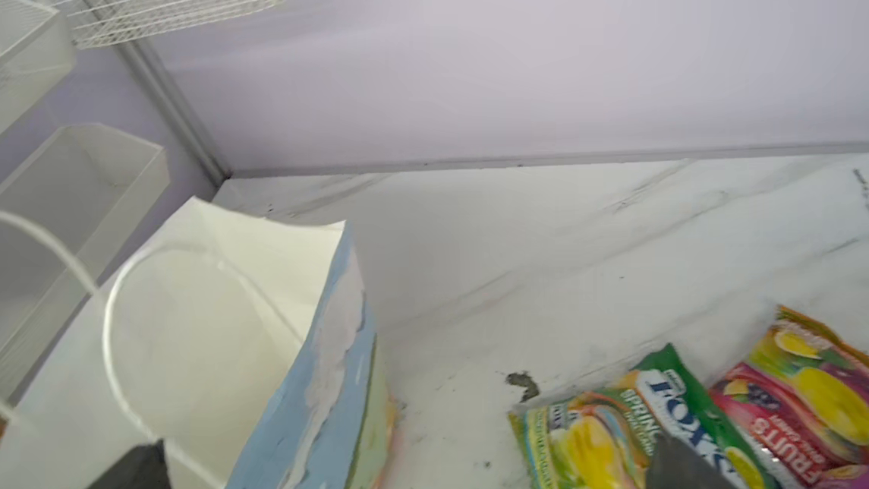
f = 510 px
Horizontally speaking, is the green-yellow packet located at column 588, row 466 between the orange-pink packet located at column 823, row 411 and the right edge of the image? no
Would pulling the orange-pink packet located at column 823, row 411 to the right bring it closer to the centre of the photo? no
